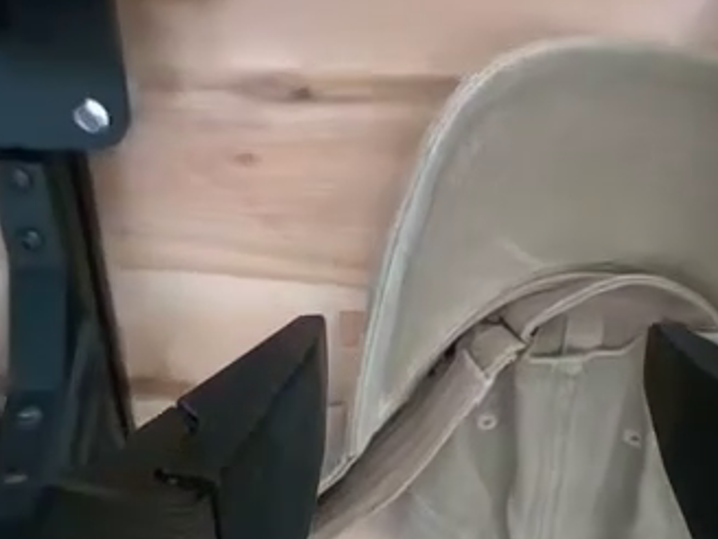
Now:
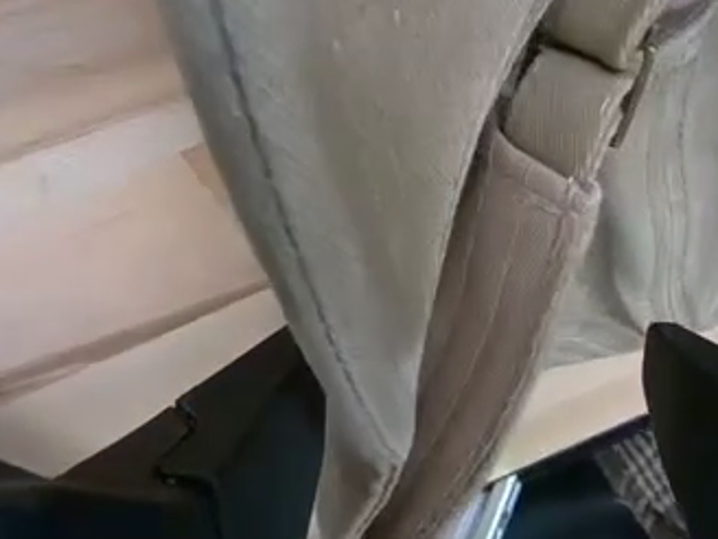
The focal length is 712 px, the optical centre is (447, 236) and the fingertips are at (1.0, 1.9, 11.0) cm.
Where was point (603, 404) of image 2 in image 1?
out of view
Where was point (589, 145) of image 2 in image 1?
[495, 359]
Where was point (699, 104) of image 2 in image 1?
[581, 408]
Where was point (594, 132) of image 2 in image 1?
[499, 355]
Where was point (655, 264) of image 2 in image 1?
[534, 498]
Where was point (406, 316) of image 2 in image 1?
[394, 376]
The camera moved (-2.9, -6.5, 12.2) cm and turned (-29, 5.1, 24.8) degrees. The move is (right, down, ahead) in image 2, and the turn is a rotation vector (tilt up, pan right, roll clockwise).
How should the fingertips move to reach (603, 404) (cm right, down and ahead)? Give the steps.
In image 1: out of view, so can't triangulate
Estimated depth ≈ 25.2 cm
Right of the camera = (x - centre x) * depth / focal length = (603 - 447) * 25.2 / 712 = 5.5 cm
Down from the camera = (y - centre y) * depth / focal length = (404 - 236) * 25.2 / 712 = 5.9 cm
Offset = (right, down, depth) - fingertips = (5.5, 5.9, 25.2) - (1.0, 1.9, 11.0) = (4.5, 4.0, 14.2) cm
Between the fingers? no
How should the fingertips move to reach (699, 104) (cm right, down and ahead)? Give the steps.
In image 1: (581, 408)
Lens distortion: small
Without the rotation = (581, 408) rotated by (29, -5.1, -24.8) degrees = (501, -9)
Parallax in x = 501 - 699 = -198 px
Pixels from centre = 501 - 447 = 54 px
Depth = (focal length * move right - pixels from centre * move ahead) / parallax = (712 * (-2.9) - 54 * 12.2) / (-198) = (-2064.8 - 658.8) / (-198) = -2723.6 / (-198) = 13.8 cm
Right of the camera = (x - centre x) * depth / focal length = (699 - 447) * 13.8 / 712 = 4.9 cm
Down from the camera = (y - centre y) * depth / focal length = (104 - 236) * 13.8 / 712 = -2.6 cm
Offset = (right, down, depth) - fingertips = (4.9, -2.6, 13.8) - (1.0, 1.9, 11.0) = (3.9, -4.5, 2.8) cm
Between the fingers? no
